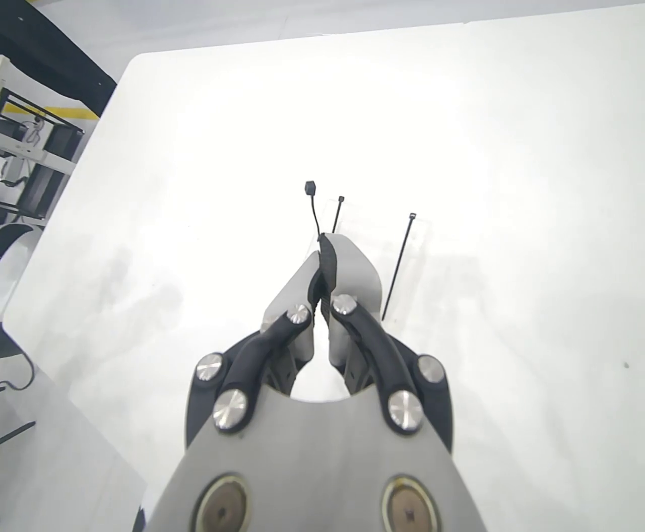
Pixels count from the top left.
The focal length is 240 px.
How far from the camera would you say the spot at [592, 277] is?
It's 16.5 centimetres away.
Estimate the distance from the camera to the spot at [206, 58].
That's 37.1 centimetres.
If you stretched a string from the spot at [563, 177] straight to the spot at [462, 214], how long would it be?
Best guess: 7.6 centimetres.
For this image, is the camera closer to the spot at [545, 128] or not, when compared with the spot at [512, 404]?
no
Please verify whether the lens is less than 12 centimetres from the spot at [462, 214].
no
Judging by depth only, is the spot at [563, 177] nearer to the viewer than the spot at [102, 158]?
yes
